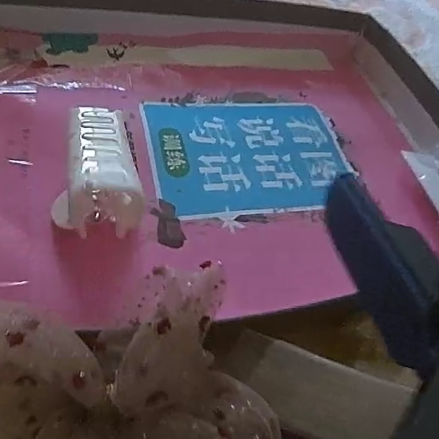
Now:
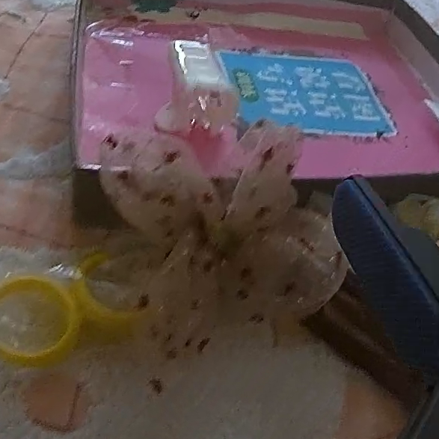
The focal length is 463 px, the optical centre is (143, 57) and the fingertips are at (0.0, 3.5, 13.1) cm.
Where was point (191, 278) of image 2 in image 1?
out of view
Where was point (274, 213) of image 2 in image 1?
[173, 392]
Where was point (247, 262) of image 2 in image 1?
out of view
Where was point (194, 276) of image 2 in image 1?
out of view
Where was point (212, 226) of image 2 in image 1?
[89, 408]
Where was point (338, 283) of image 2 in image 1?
out of view
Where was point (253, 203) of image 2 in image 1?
[143, 385]
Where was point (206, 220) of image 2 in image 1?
[80, 402]
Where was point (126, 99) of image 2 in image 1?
[18, 181]
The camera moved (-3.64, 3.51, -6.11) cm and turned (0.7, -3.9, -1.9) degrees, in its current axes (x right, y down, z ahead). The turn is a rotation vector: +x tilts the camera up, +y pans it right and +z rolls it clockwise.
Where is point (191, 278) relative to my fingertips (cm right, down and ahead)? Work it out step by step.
Same point in image 1: out of view, so can't triangulate
Depth ≈ 14.7 cm
Right of the camera ≈ 1.7 cm
Down from the camera ≈ 7.7 cm
Offset = (right, down, depth) - fingertips = (1.7, 7.7, 14.7) - (0.0, 3.5, 13.1) = (1.7, 4.2, 1.6) cm
Would closing now pinch that exact spot? no
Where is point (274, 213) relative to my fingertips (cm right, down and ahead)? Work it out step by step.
Same point in image 1: (173, 392)
Lens distortion: too large to triangulate
Depth ≈ 16.2 cm
Right of the camera ≈ 4.9 cm
Down from the camera ≈ 5.9 cm
Offset = (right, down, depth) - fingertips = (4.9, 5.9, 16.2) - (0.0, 3.5, 13.1) = (4.9, 2.4, 3.1) cm
Would closing now pinch that exact spot? no
